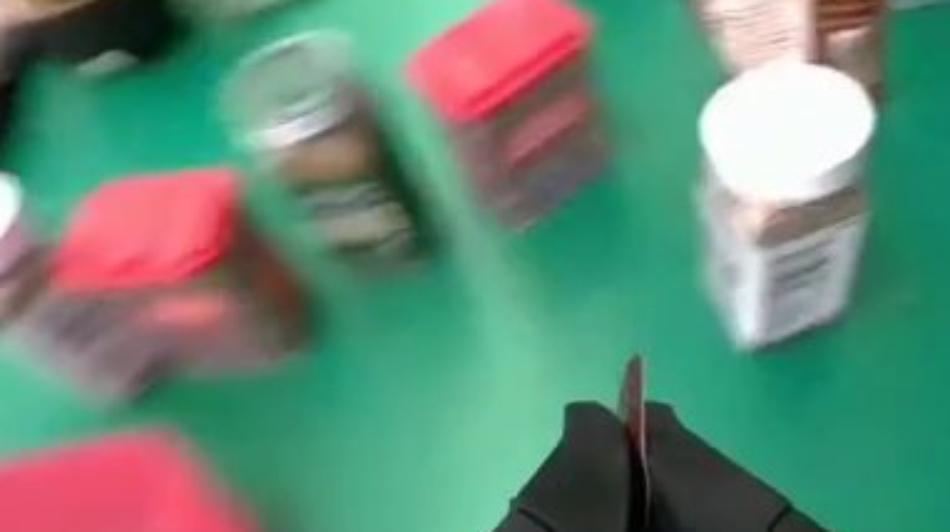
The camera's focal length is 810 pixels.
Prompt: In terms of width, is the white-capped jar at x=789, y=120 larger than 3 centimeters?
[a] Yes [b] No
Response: [a] Yes

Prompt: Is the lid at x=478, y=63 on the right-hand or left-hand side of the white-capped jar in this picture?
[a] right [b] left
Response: [b] left

